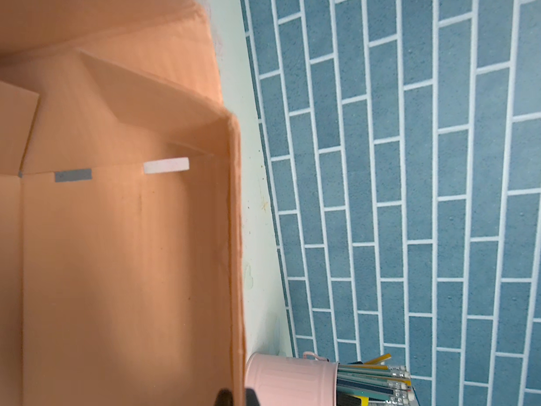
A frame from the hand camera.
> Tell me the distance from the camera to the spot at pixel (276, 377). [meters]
0.370 m
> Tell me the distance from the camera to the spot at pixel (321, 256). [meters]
0.569 m
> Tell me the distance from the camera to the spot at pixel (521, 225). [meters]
0.482 m
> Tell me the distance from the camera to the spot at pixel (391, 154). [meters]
0.501 m
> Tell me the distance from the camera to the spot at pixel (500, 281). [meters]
0.505 m
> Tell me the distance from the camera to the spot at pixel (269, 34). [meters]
0.506 m
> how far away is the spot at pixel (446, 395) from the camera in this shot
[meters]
0.572 m
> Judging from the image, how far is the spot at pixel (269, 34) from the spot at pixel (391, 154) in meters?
0.261 m
